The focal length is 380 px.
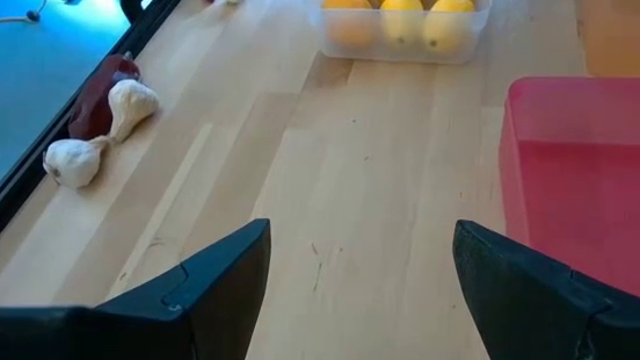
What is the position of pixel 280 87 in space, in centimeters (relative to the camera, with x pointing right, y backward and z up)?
(-4.4, -41.8, 10.3)

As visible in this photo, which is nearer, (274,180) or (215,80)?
(274,180)

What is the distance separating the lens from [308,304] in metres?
0.284

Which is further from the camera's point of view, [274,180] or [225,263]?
[274,180]

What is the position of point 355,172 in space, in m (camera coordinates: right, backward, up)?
(0.032, -0.342, 0.007)

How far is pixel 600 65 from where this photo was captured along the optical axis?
1.192 ft

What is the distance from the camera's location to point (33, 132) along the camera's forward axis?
178.4 centimetres

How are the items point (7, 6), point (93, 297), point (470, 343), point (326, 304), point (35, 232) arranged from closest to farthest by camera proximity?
point (470, 343) → point (326, 304) → point (93, 297) → point (35, 232) → point (7, 6)

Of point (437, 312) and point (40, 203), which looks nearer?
point (437, 312)

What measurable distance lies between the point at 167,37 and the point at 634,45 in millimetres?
547

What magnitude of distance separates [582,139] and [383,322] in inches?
9.20

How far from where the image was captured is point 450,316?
26.4 cm

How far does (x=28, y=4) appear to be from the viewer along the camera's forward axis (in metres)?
2.502

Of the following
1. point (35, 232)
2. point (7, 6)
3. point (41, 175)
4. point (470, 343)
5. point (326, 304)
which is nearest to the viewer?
point (470, 343)

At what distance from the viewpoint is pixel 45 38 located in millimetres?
2233

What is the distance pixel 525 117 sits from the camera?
310 millimetres

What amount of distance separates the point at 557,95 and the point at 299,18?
32.3 cm

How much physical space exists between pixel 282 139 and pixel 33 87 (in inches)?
87.77

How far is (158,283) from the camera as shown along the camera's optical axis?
0.224ft

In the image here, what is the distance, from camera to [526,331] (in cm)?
7.2

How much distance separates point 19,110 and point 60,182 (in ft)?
6.584

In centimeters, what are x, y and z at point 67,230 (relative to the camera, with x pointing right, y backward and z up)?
(-23.7, -35.7, -4.7)

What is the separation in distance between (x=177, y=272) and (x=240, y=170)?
0.296 metres
